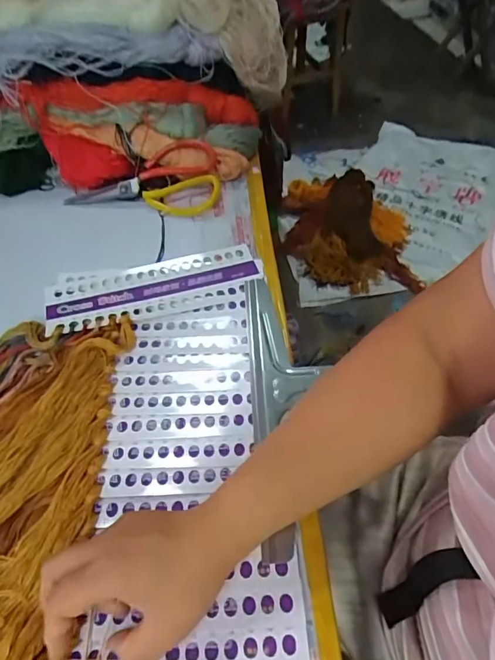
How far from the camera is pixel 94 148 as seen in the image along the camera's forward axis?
0.636 metres

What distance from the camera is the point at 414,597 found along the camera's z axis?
33.8 centimetres

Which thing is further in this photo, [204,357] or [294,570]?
[204,357]

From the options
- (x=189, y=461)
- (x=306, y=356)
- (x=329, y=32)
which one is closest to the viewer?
(x=189, y=461)

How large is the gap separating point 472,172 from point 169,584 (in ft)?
5.577

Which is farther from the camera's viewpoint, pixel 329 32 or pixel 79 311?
pixel 329 32

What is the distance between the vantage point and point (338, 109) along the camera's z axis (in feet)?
7.067

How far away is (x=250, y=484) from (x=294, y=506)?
35 mm

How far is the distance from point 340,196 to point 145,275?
107.0cm

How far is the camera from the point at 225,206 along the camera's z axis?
627 millimetres

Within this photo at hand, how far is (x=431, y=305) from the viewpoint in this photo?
1.068 ft

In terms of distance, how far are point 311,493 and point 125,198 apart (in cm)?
46.6

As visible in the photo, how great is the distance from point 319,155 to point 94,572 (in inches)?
65.44

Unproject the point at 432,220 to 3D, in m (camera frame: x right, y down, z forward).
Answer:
(0.604, -0.357, 1.501)

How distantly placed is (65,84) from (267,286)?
0.403 metres

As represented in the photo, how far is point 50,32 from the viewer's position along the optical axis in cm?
61.3

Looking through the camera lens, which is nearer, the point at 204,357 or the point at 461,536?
the point at 461,536

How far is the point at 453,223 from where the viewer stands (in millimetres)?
1482

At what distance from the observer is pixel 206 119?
67.7cm

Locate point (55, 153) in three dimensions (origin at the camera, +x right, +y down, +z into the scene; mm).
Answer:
(-270, -248, 646)

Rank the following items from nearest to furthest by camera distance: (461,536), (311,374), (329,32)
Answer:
(461,536), (311,374), (329,32)

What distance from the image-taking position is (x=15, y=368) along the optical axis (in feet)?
1.491

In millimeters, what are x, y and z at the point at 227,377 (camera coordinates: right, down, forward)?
(-19, 46, 453)
